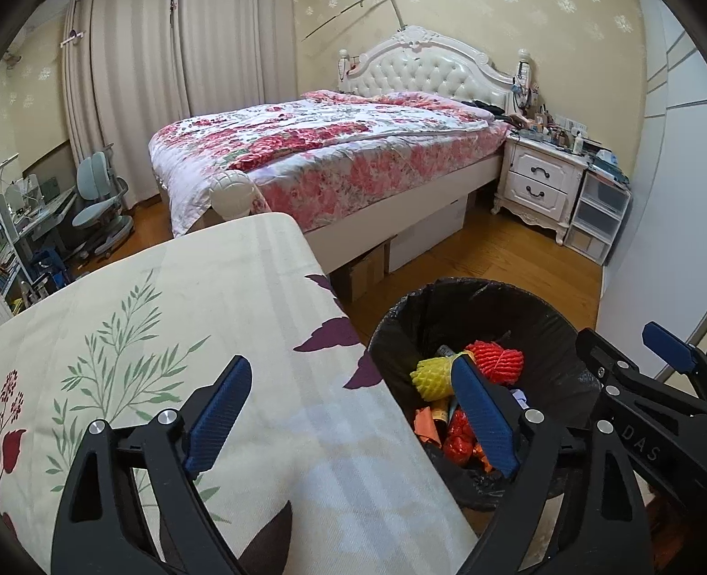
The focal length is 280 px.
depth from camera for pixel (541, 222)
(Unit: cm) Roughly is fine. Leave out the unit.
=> 145
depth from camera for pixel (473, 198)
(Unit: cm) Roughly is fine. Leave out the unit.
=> 165
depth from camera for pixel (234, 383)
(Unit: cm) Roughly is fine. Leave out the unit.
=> 10
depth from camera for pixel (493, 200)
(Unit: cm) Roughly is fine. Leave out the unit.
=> 175
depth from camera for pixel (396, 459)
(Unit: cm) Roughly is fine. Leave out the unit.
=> 13
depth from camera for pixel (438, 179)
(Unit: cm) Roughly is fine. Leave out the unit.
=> 105
